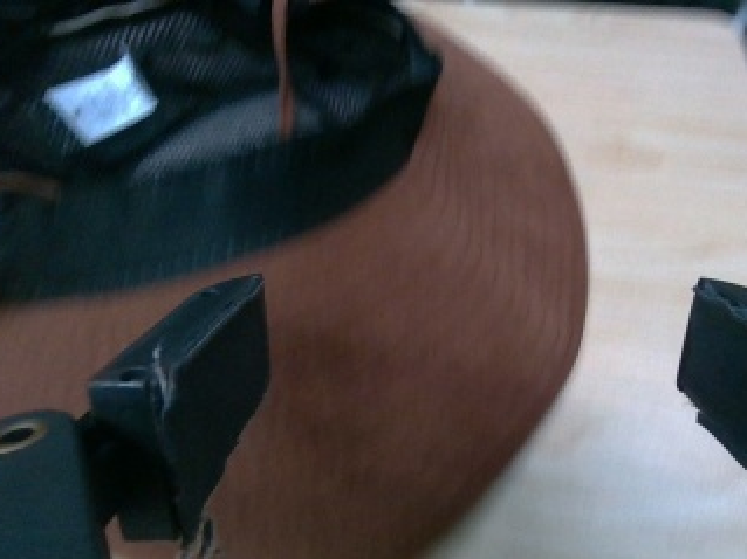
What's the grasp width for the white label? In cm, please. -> 4.2cm.
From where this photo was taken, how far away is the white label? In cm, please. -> 25.0cm.
